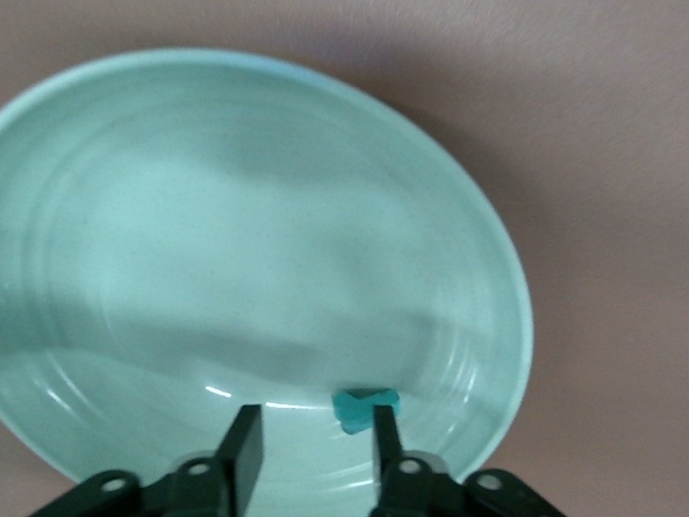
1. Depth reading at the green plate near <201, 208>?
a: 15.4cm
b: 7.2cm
a
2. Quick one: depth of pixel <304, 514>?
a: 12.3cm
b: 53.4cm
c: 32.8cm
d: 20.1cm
d
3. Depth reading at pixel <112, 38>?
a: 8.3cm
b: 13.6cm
b
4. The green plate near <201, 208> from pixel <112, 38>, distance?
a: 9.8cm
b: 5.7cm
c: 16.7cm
b
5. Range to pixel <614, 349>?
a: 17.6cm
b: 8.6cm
a
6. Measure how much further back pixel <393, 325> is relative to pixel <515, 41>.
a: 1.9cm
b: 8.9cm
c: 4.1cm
c
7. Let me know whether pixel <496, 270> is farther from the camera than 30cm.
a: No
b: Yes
a
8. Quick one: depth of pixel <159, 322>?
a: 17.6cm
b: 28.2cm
a
